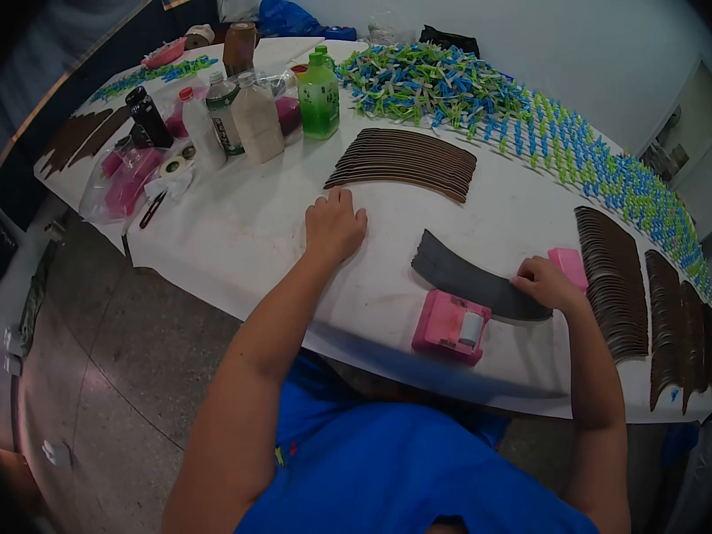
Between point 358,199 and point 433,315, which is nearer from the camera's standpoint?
point 433,315

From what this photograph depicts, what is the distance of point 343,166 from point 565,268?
521mm

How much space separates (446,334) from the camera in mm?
391

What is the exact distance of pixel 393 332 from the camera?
1.394 feet

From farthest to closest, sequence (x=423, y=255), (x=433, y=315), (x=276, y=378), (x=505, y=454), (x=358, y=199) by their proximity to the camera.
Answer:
(x=505, y=454) → (x=358, y=199) → (x=423, y=255) → (x=433, y=315) → (x=276, y=378)

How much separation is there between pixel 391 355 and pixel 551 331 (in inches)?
12.40

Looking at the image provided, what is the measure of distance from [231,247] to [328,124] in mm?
352

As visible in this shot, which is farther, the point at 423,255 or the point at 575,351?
the point at 423,255

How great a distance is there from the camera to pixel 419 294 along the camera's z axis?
45.2 centimetres

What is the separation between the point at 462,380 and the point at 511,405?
0.13 meters

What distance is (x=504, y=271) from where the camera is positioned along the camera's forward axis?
0.46 meters

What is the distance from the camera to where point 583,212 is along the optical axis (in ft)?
1.75

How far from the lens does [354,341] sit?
432mm

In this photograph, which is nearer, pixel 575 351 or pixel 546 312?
pixel 575 351

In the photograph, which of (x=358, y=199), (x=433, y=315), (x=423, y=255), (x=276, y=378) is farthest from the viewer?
(x=358, y=199)

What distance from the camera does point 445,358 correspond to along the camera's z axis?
15.78 inches

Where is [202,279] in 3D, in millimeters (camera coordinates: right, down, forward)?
(-295, 23, 465)

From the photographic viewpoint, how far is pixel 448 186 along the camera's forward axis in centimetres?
54.1

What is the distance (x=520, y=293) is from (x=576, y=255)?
199 millimetres

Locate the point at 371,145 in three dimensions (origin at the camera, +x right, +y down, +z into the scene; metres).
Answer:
(0.035, -0.282, 0.588)

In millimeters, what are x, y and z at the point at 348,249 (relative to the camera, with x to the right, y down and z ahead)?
(-13, -28, 451)

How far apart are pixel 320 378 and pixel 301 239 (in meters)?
0.28

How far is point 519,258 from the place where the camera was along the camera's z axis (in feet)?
1.57
